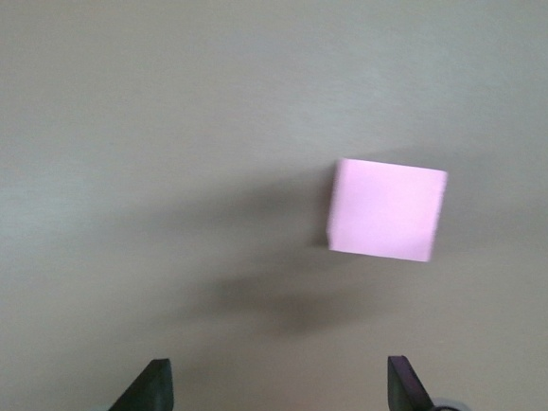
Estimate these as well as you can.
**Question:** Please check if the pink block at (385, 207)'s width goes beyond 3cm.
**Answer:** Yep.

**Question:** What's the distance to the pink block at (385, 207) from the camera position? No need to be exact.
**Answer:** 24cm.

